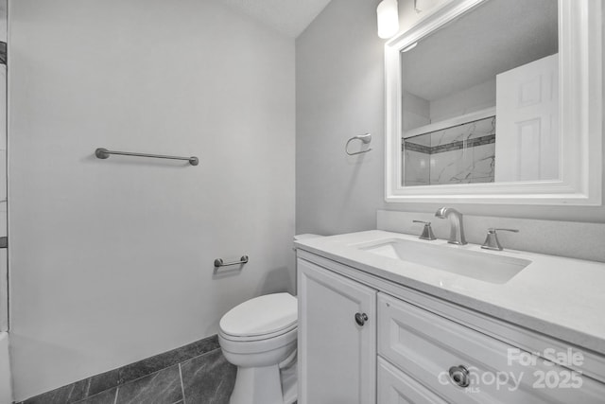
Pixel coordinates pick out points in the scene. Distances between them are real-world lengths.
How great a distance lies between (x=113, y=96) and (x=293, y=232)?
1.39 metres

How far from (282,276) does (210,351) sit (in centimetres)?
65

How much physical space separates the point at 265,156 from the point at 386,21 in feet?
3.44

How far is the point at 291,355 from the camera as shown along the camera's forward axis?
1101mm

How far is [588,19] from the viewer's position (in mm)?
604

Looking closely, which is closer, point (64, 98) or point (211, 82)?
point (64, 98)

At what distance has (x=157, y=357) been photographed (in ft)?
4.17

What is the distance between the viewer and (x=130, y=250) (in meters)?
1.21

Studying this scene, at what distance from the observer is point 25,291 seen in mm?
995

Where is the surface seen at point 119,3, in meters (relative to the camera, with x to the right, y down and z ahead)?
(-0.97, -1.05, 1.18)

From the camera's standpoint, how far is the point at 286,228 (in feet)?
5.85

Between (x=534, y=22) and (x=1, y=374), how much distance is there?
7.79 feet

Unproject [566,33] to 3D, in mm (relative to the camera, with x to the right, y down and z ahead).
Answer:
(756, -482, 635)

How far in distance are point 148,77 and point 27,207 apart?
0.86m

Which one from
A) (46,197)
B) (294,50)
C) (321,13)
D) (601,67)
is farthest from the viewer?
(294,50)

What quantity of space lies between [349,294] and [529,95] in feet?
2.81

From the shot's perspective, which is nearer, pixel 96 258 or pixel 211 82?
pixel 96 258

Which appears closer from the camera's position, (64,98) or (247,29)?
(64,98)

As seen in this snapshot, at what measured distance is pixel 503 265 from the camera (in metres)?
0.65

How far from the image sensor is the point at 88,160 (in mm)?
1115

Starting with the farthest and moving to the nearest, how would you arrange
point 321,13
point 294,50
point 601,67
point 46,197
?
point 294,50 → point 321,13 → point 46,197 → point 601,67

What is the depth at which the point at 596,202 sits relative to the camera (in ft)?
1.95

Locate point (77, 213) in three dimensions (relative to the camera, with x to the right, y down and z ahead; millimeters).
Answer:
(-1107, 56, 1095)
